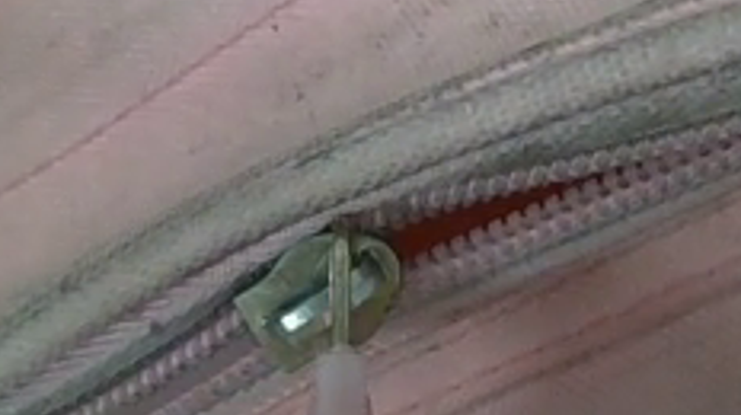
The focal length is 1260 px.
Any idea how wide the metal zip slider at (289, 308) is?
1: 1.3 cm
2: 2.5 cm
1
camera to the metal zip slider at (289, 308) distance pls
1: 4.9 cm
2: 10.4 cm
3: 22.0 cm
2
